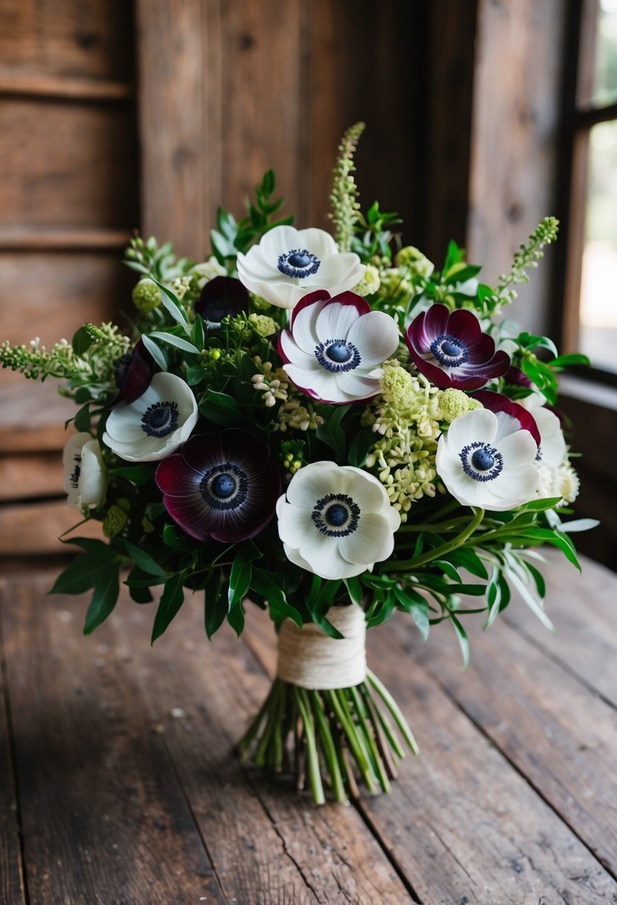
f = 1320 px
Is the dark burgundy flower at (221, 486) nearer than 1600 mm to the camera or not? True or false?
true

Checking: how far is the spiky green bloom at (345, 189) from my camera right now?
Roughly 825 mm.

What's the distance between point (75, 649) and the green stem at (310, 746)?
302 mm or so.

Compute the depth of the bundle of stems in camera coordinates.
I'd say 857 mm.

How far is the green stem at (310, 746) from where the picture was taken?
About 858 mm from the camera.

depth from camera for the twine wrap at (324, 652)
I'd say 846 mm.

What's the range from the camera to the white anemone bloom at (297, 265)?
I'd estimate 776 mm.

please estimate depth for point (211, 451)
748 mm or so.

